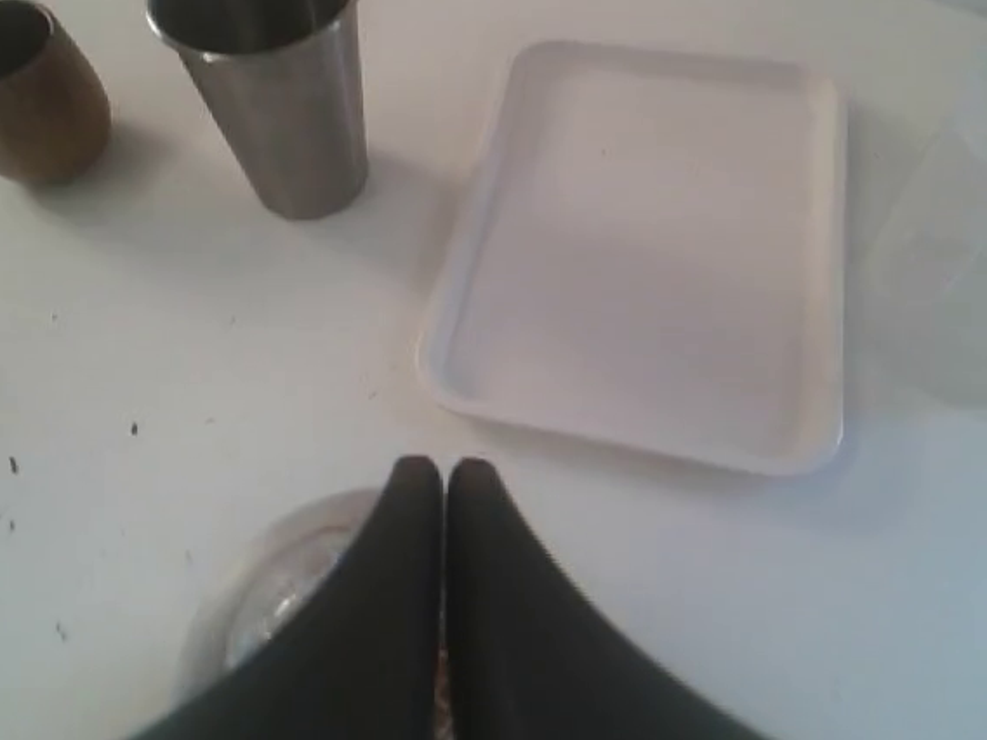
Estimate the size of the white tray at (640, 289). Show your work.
Physical span ≈ 17.9 cm
Edges: (461, 206), (841, 282)
Span in the image = √((841 − 461)² + (282 − 206)²) = 388 px
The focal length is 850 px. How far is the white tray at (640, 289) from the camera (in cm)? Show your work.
Depth = focal length × physical span ÷ span in the image = 850 × 17.9 ÷ 388 = 39.2 cm
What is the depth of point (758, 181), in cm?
42.7
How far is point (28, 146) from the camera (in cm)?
42.6
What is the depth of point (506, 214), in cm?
42.9
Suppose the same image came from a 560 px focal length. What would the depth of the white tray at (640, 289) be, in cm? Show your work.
Depth = focal length × physical span ÷ span in the image = 560 × 17.9 ÷ 388 = 25.8 cm
